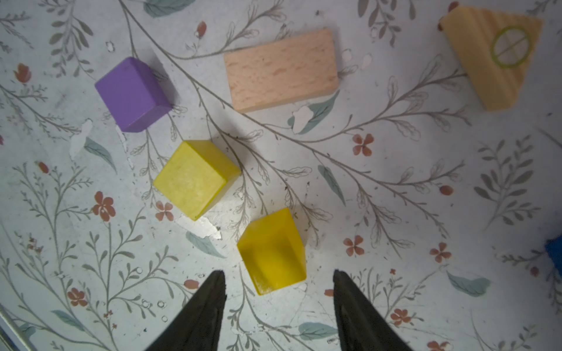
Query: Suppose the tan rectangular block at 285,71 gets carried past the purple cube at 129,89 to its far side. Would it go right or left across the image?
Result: left
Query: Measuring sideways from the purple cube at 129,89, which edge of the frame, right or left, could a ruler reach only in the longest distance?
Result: right
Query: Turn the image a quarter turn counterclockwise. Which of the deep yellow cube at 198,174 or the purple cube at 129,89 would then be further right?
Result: the deep yellow cube
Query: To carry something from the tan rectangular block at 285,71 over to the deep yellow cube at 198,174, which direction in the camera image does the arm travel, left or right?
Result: left
